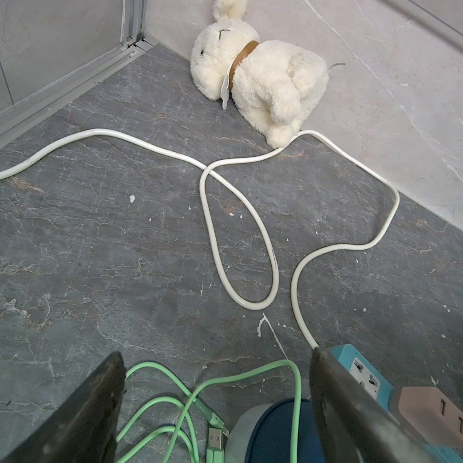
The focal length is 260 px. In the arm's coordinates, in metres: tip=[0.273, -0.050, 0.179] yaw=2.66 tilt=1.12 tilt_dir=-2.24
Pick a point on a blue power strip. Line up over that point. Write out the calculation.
Blue power strip: at (346, 352)
Spot straight below the gripper: (150, 396)
Offset right in the image: about 0.193 m
Offset up in the image: about 0.037 m
Image right, in the arm's axes = (cos(yaw), sin(yaw)) = (cos(2.66), sin(2.66)) = (-0.886, 0.463)
Image up, in the arm's axes = (-sin(yaw), cos(yaw)) = (-0.463, -0.886)
Move = offset right * image right + offset up * image up = 0.193 * (-0.886, 0.463) + 0.037 * (-0.463, -0.886) = (-0.188, 0.057) m
Goal = tip + move = (0.273, -0.050) + (-0.188, 0.057) = (0.085, 0.007) m
Distance to move = sqrt((-0.188)^2 + 0.057^2) = 0.196 m
Lined up to begin with (within 0.02 m)? 0.196 >= 0.02, so no
